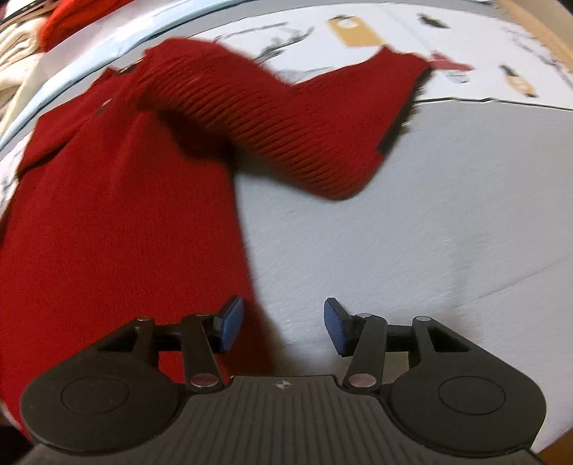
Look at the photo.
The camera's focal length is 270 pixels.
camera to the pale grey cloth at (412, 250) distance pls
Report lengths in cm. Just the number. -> 19.0
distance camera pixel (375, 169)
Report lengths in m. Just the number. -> 0.218
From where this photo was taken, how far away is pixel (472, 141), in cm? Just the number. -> 22.0
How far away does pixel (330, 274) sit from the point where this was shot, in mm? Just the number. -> 194
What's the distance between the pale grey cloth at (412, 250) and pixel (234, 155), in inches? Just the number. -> 7.1
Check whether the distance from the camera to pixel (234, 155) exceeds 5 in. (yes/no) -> yes
